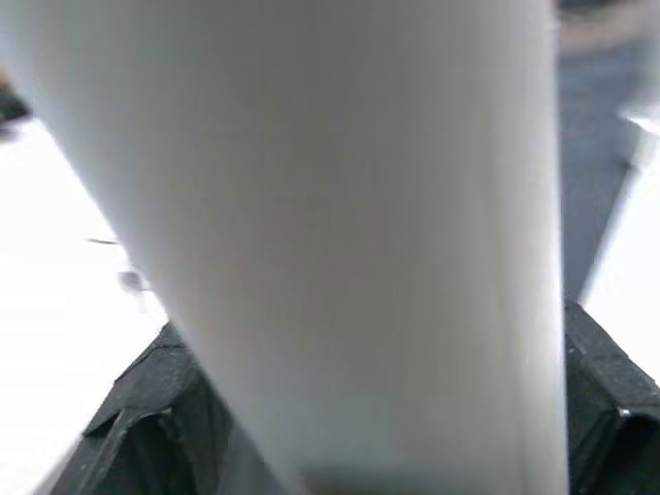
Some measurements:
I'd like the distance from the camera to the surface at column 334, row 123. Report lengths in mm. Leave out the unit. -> 40
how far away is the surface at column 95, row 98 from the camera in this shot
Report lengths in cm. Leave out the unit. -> 4.5
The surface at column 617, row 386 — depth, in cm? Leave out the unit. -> 6.0
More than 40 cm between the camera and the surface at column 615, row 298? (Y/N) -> N
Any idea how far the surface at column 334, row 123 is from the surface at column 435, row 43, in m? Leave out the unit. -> 0.012
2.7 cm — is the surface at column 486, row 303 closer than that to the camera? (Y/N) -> N
